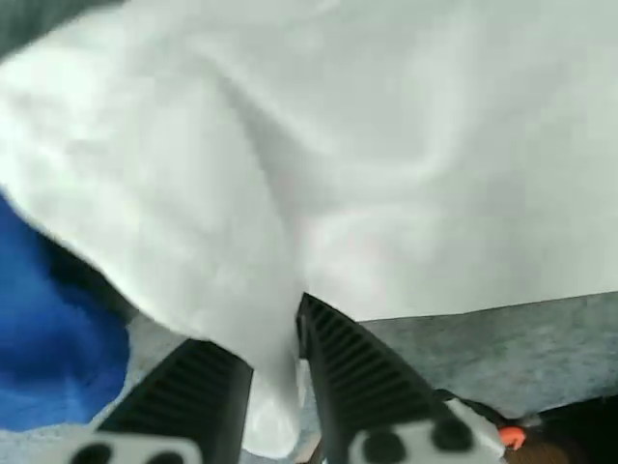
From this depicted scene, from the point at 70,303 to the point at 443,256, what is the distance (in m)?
0.137

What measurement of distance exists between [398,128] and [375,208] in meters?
0.032

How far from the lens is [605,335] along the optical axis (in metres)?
0.230

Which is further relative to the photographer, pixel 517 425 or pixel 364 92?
pixel 517 425

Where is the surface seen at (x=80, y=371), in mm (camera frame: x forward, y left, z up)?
(145, 75, -46)

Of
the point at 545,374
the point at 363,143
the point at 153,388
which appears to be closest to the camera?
the point at 153,388

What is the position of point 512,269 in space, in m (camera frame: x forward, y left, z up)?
(0.189, -0.089, -0.016)

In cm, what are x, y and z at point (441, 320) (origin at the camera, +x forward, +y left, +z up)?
(20.6, -6.3, -4.1)

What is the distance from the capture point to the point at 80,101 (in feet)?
0.387

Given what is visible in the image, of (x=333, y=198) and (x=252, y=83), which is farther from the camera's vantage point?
(x=333, y=198)

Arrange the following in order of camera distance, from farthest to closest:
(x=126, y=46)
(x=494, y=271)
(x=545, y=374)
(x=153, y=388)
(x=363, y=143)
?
1. (x=545, y=374)
2. (x=494, y=271)
3. (x=363, y=143)
4. (x=126, y=46)
5. (x=153, y=388)

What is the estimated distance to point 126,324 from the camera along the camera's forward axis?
18.0 centimetres

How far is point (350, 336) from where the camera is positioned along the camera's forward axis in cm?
10.9

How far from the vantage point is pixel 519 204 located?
16.8 cm

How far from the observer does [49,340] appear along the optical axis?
13.6 centimetres

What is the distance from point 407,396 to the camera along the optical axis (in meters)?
0.088

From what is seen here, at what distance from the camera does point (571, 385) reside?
0.255 meters

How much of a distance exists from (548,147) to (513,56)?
0.039 meters

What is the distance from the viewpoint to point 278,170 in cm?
14.1

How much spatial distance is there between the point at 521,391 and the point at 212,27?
24.8cm

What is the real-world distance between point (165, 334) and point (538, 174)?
0.531 ft

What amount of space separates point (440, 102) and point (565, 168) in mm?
60

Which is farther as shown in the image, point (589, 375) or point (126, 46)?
point (589, 375)
